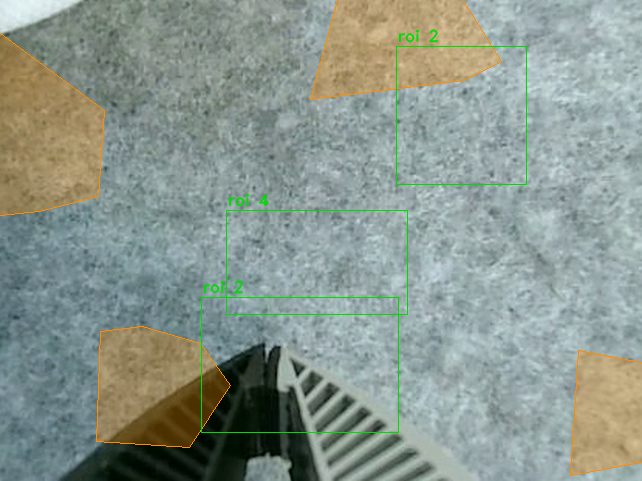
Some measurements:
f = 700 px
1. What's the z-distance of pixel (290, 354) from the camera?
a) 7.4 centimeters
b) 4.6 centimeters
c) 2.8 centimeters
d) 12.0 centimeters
d) 12.0 centimeters
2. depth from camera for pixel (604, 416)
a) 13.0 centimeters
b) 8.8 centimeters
a) 13.0 centimeters
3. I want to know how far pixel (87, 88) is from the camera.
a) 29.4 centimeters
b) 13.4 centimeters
b) 13.4 centimeters
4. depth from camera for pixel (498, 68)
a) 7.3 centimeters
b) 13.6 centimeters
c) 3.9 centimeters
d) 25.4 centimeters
b) 13.6 centimeters
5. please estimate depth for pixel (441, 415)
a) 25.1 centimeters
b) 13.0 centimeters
b) 13.0 centimeters
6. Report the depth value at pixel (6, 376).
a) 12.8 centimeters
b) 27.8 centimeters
a) 12.8 centimeters
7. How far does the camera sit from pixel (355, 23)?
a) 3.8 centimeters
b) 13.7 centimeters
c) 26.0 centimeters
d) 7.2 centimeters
b) 13.7 centimeters
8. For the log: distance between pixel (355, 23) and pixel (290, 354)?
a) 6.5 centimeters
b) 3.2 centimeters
a) 6.5 centimeters
